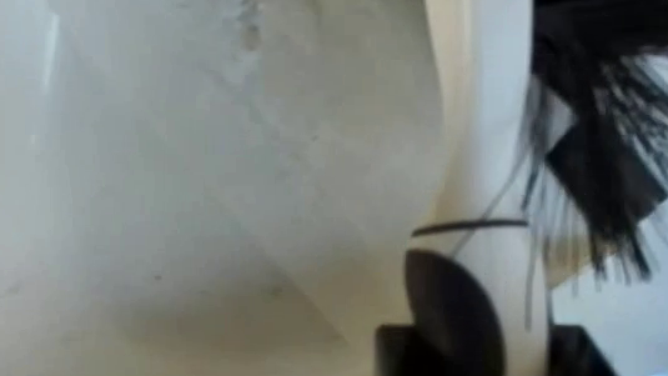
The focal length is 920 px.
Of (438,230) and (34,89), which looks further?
(34,89)

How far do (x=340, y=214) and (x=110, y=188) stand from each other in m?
0.094

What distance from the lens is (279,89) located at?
275 millimetres

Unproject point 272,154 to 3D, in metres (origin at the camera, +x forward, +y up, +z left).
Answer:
(0.279, 0.010, 0.019)

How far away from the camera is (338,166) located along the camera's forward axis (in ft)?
0.874

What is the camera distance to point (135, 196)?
31.3cm

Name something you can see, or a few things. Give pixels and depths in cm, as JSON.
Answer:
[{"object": "white dustpan", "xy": [105, 211], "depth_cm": 32.0}, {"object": "white hand broom", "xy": [471, 86], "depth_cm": 14.9}]

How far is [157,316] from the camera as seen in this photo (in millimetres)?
313

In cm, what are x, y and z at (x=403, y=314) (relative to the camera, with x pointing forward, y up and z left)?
(26.0, -3.6, -2.0)

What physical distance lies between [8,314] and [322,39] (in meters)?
0.146

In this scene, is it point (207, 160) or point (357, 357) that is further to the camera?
point (207, 160)

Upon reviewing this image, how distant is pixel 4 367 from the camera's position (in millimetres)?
297

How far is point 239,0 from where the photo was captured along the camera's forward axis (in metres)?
0.279

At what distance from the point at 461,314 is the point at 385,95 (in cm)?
11.7

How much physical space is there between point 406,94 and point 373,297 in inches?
2.32

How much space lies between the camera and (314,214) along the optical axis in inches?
10.75

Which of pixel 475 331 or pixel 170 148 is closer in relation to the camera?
pixel 475 331

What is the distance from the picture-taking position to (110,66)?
1.017 feet
